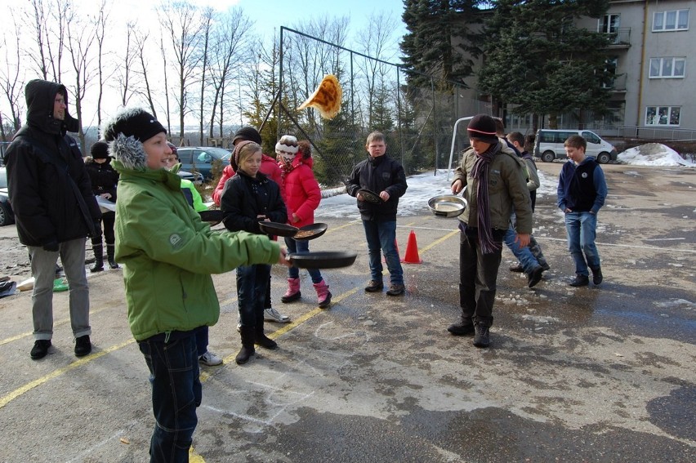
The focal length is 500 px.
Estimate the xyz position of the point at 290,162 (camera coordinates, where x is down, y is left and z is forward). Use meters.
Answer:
(-0.73, 0.61, 5.30)

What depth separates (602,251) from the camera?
785cm

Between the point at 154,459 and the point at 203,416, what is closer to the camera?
the point at 154,459

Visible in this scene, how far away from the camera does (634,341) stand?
14.6ft

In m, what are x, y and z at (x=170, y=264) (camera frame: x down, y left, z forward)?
(0.15, 0.81, 2.29)

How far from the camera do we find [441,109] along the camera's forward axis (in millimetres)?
19891

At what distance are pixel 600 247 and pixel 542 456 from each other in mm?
6160

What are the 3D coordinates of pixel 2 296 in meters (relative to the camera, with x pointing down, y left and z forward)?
(0.79, 4.18, 6.07)

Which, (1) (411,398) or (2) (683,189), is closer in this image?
(1) (411,398)

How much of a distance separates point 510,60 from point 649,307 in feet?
113

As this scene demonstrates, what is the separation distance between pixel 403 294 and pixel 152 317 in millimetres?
3915

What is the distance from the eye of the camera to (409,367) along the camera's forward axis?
3990 mm

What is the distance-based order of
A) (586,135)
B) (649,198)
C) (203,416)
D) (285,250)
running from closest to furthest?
(285,250) → (203,416) → (649,198) → (586,135)

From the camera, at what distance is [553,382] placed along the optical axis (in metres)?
3.70

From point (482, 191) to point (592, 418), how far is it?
1.91m

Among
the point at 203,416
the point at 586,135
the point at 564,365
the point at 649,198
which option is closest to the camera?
the point at 203,416

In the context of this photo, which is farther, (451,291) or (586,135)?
(586,135)

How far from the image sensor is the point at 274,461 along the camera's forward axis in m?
2.82

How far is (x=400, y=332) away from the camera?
15.5 ft

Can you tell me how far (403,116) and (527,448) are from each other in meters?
15.6

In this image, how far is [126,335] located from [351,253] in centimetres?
310

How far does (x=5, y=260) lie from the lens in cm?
825

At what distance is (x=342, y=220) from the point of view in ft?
35.1
